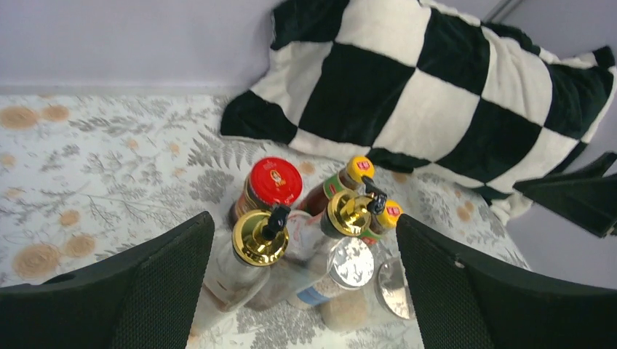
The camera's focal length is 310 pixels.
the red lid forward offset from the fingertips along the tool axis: 15.9 centimetres
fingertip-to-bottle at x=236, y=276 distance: 10.4 centimetres
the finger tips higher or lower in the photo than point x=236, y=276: higher
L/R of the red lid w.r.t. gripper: left
